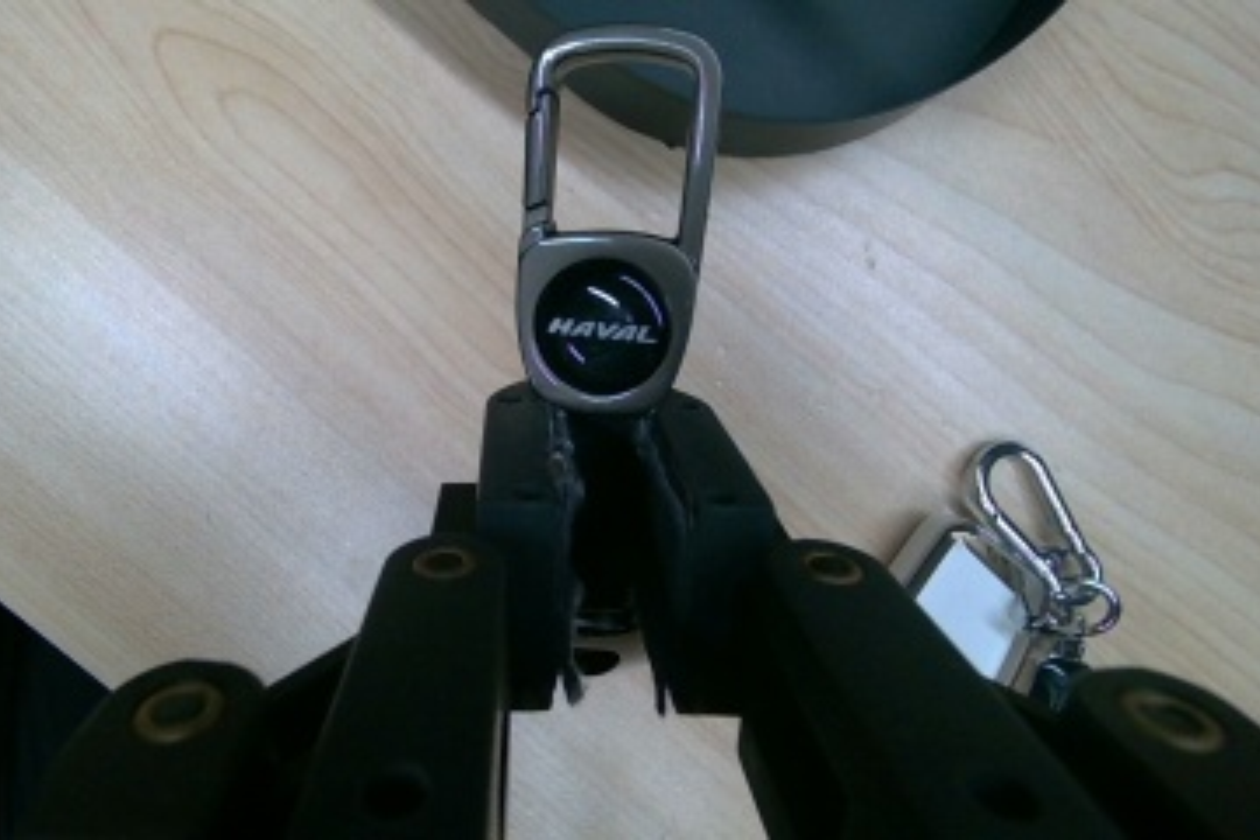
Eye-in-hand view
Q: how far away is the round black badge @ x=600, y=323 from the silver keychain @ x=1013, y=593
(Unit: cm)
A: They're about 16.7 centimetres apart.
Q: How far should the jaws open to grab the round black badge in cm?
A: Maybe 1.4 centimetres.
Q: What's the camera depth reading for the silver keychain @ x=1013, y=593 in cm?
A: I'd estimate 19.0 centimetres.
